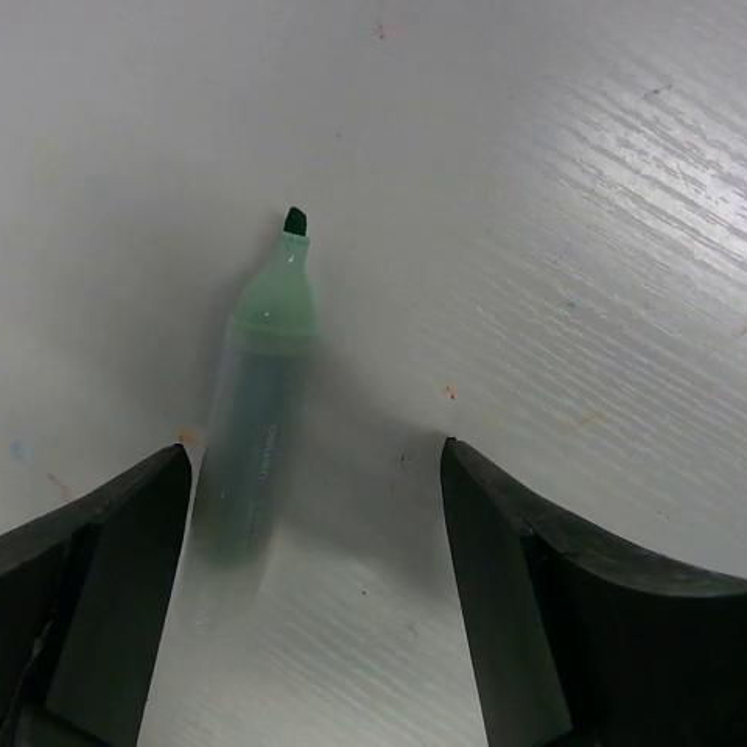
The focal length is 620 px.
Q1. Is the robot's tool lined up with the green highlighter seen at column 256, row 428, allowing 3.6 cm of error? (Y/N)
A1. Y

